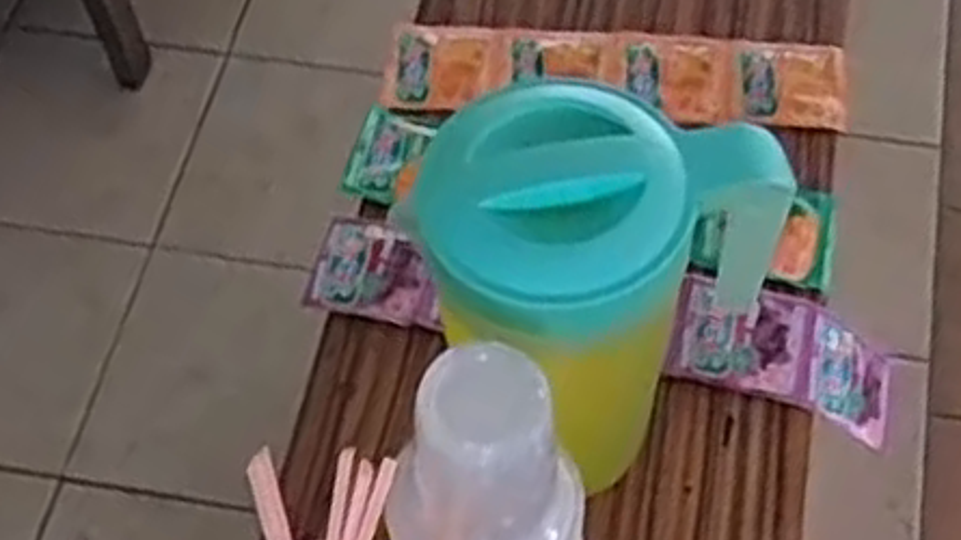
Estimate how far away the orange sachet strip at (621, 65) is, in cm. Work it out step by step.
Edges: (386, 68), (845, 88)
Physical size ≈ 30.9 cm
Size in pixels = √((845 − 386)² + (88 − 68)²) = 459 px
Focal length ≈ 1360 px
Distance from the camera = focal length × physical size ÷ size in pixels = 1360 × 30.9 ÷ 459 = 91.6 cm
